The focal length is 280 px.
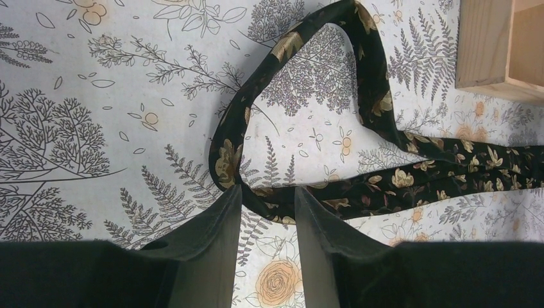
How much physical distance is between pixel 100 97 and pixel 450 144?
0.343 metres

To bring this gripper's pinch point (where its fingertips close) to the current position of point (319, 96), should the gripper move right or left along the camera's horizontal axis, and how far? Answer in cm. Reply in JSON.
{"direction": "right", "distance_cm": 4.1}

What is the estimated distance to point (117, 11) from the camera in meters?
0.157

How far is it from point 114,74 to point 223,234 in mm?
125

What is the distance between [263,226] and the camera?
0.703ft

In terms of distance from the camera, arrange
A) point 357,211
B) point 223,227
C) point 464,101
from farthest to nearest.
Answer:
point 464,101 → point 357,211 → point 223,227

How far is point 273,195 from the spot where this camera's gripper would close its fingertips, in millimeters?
63

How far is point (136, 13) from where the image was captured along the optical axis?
16.2 cm

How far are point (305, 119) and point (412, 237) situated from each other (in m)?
0.196

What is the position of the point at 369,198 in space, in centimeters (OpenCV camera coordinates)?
(8.6, 3.7, 24.7)

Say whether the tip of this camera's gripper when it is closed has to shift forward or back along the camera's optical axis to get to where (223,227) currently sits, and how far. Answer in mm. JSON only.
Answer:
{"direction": "back", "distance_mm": 56}

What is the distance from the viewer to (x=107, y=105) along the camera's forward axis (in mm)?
159

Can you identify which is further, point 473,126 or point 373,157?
point 473,126

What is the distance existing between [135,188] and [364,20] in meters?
0.214

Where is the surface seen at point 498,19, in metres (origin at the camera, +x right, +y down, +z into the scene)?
(0.236, -0.144, 0.286)

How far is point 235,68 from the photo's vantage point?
194 millimetres

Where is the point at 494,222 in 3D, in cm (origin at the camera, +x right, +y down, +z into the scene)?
(32.3, 9.5, 39.8)

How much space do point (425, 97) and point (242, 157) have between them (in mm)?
223

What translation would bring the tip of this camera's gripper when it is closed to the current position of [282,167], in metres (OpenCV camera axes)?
(0.009, -0.011, 0.070)

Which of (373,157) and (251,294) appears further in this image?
(373,157)

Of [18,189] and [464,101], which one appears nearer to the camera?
[18,189]

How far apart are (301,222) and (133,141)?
0.115 meters

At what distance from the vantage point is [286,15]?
21.0cm

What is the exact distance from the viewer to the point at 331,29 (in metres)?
0.232

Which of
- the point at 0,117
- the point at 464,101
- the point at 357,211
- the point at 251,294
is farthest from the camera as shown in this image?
the point at 464,101

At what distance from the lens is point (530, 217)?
1.503ft

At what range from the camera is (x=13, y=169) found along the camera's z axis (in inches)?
5.55
